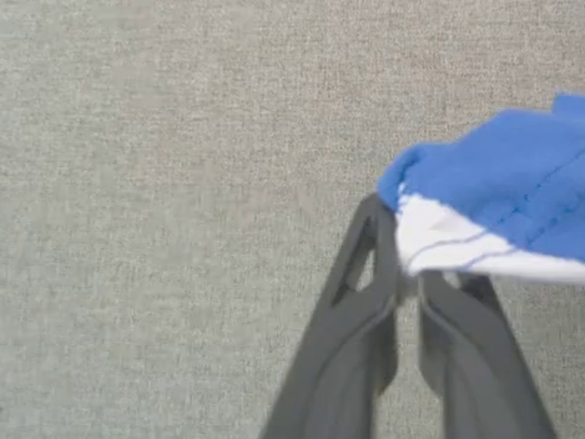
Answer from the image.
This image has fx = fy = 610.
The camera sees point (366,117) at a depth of 22.8 centimetres.
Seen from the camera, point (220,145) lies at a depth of 24.2 centimetres.
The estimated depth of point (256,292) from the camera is 22.8 centimetres.
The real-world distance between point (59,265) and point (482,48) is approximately 17.5 centimetres.
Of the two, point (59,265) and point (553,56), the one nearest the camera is point (553,56).
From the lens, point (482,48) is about 22.2 centimetres away.
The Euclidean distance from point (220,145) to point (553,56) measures 13.1 centimetres.
